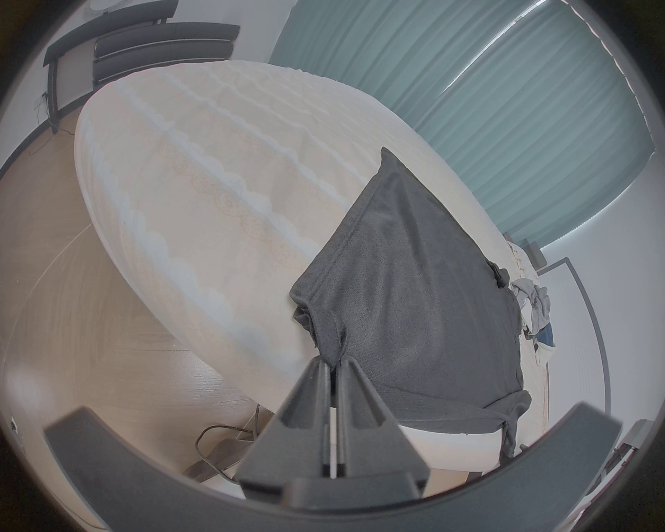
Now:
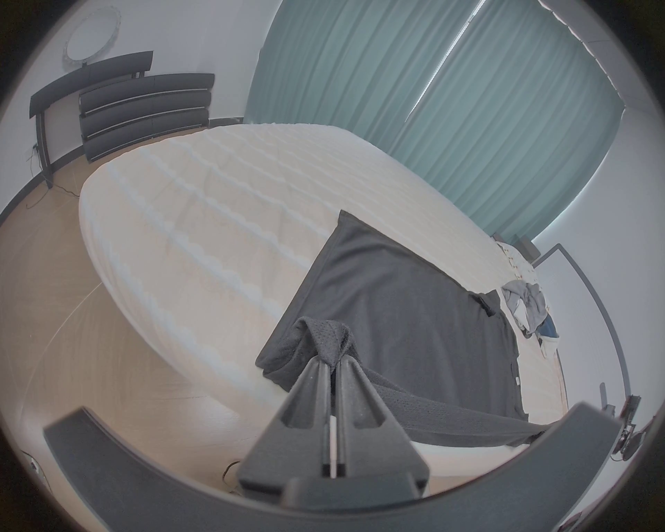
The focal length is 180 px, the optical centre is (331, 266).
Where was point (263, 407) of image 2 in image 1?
[249, 367]
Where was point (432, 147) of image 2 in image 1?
[459, 132]
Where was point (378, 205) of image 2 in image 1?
[406, 164]
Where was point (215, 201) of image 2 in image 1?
[229, 112]
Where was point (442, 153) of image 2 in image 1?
[468, 139]
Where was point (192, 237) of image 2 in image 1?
[193, 137]
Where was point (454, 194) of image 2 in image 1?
[472, 184]
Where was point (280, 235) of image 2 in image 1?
[301, 154]
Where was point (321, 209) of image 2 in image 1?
[349, 147]
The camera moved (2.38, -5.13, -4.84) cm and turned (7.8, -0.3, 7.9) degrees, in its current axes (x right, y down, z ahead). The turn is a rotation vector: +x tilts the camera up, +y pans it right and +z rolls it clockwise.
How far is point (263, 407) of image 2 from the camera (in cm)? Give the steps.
In image 1: (249, 367)
Lens distortion: too large to triangulate
Depth by eye: about 13.3 cm
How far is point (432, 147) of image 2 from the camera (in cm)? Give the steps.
In image 1: (459, 132)
Lens distortion: too large to triangulate
Depth by eye: about 120.3 cm
